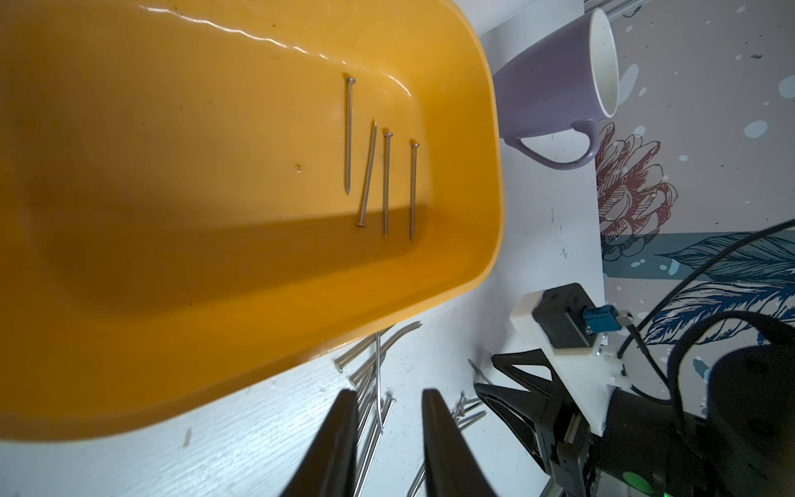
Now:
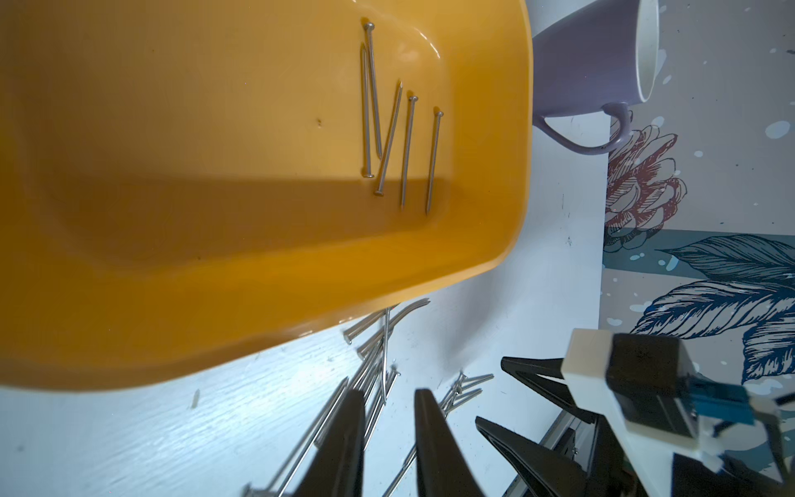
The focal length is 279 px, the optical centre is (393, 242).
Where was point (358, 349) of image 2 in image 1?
[350, 377]
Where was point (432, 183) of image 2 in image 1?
[414, 210]
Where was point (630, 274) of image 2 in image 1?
[634, 282]
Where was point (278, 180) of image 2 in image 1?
[261, 221]
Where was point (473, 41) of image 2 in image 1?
[439, 80]
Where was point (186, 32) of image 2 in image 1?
[173, 101]
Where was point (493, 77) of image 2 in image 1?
[460, 110]
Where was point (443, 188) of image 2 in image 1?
[425, 214]
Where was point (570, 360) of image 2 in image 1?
moved
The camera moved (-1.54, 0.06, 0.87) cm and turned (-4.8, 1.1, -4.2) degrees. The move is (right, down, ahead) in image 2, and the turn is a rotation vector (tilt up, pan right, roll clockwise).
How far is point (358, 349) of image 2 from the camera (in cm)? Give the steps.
In image 1: (350, 377)
Lens distortion: small, but non-square pixels can throw off triangulation
Depth: about 18.9 cm
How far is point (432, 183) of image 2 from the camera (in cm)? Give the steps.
In image 1: (414, 210)
Lens distortion: small
Corrected for the turn = (414, 210) rotated by (4.8, -1.1, 4.2) degrees = (412, 188)
Disparity in x = 412 - 432 = -20 px
Pixels from centre = 412 - 393 = 19 px
Depth = (focal length * move right - pixels from centre * move ahead) / disparity = (279 * (-1.54) - 19 * 0.87) / (-20) = (-429.66 - 16.53) / (-20) = -446.19 / (-20) = 22.3 cm
